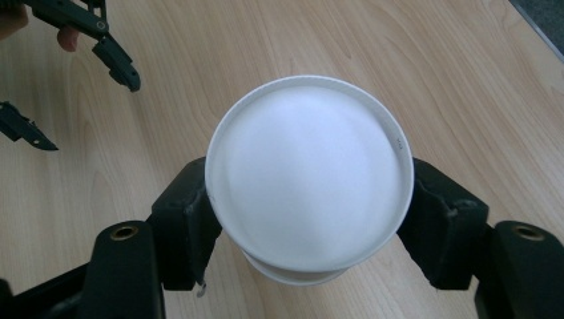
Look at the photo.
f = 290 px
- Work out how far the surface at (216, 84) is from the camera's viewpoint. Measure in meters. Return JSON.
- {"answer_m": 0.307}
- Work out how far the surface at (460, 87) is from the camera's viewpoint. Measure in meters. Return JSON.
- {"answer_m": 0.288}
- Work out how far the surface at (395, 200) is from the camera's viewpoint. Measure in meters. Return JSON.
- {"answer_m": 0.073}
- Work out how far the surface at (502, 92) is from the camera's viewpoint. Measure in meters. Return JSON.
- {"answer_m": 0.284}
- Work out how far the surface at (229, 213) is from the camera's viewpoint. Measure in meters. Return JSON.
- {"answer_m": 0.071}
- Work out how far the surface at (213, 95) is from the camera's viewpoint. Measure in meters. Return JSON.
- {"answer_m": 0.303}
